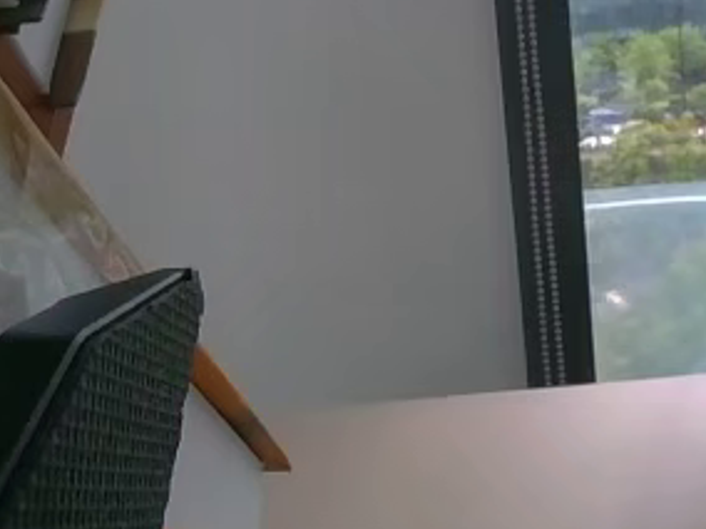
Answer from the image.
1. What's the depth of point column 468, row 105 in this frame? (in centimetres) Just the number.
74.8
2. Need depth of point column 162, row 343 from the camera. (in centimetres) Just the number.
9.4
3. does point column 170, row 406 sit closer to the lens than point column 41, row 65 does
Yes
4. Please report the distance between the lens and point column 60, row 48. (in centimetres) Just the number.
23.2
